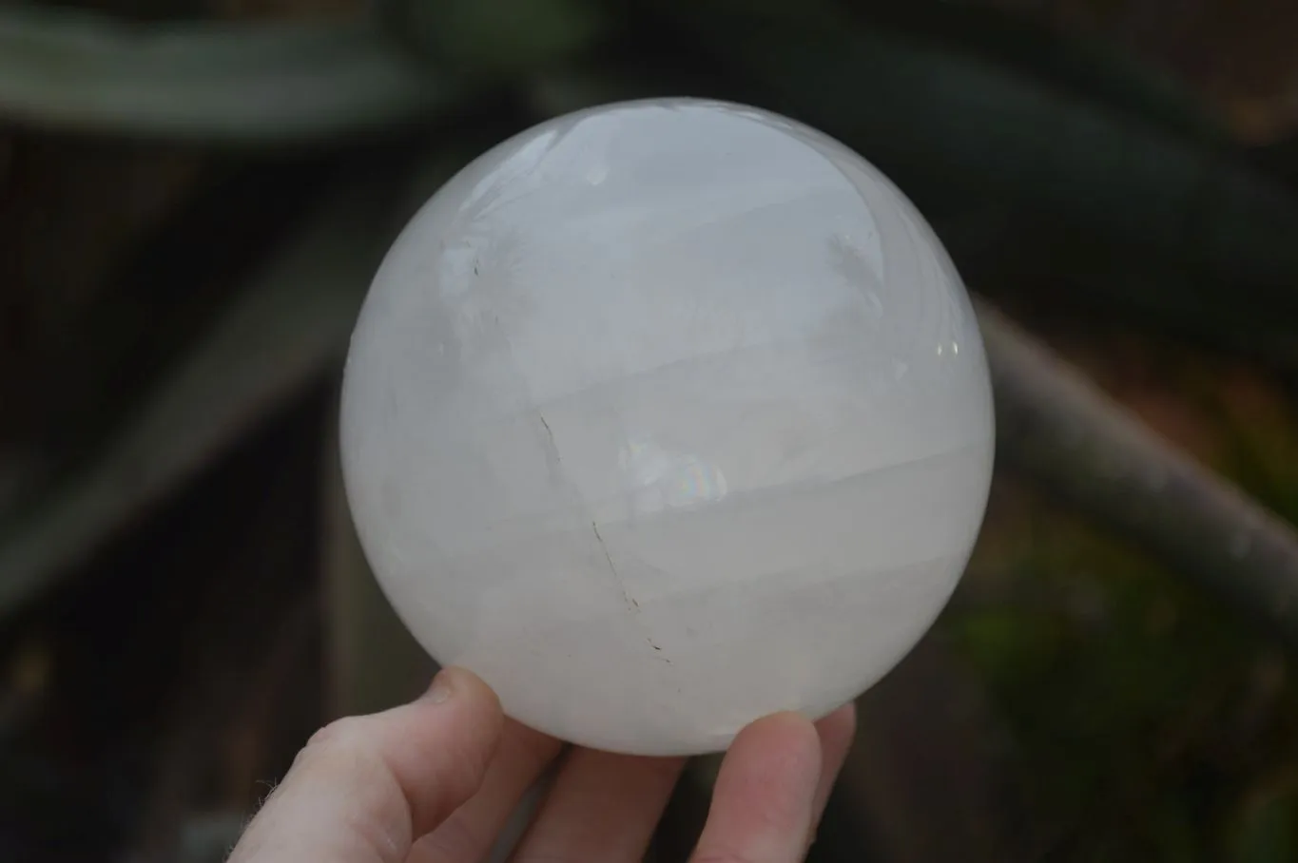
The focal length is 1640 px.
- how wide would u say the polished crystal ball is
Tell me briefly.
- Just about 104 mm.
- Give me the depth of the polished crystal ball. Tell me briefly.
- 253 mm, roughly.
